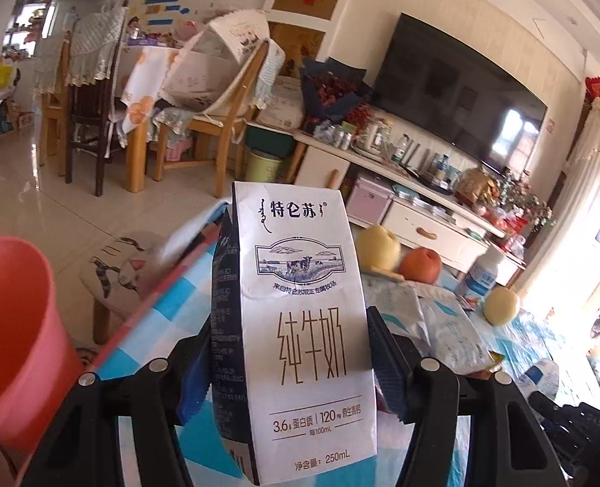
Input: Work out how far the point at (x=302, y=395) is from the camera's viewpoint. Measure in cm.
Output: 8.6
Input: Between the point at (x=275, y=308) and the point at (x=174, y=280), how far is it, in cm?
Output: 21.8
Input: How far does the point at (x=461, y=202) lie from the point of view of this shot, in cm?
Output: 144.4
Input: How far is the point at (x=119, y=256) from the point at (x=461, y=202), in cm?
Output: 174.5
